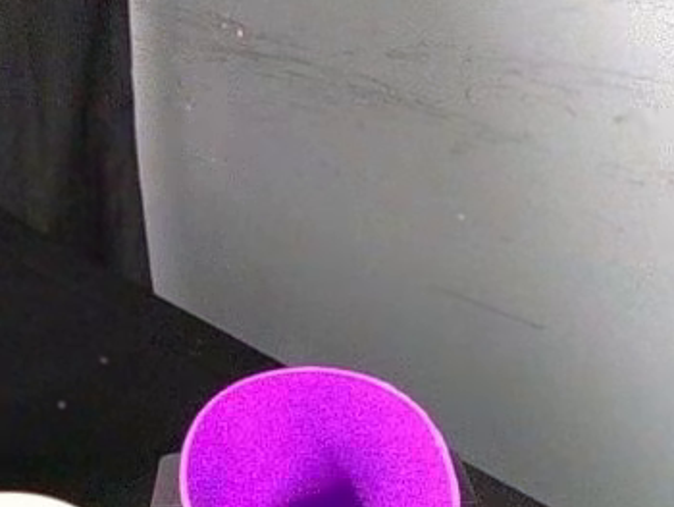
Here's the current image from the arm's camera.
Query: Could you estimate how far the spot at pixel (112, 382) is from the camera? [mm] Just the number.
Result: 556
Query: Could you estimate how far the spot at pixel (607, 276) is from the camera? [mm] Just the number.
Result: 741
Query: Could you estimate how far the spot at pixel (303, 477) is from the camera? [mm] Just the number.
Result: 170
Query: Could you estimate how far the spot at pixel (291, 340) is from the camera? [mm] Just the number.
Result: 1024
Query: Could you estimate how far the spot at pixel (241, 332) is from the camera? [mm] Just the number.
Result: 1078
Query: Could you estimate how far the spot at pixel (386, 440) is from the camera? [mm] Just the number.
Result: 162
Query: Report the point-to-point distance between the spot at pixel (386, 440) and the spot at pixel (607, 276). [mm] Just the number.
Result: 628
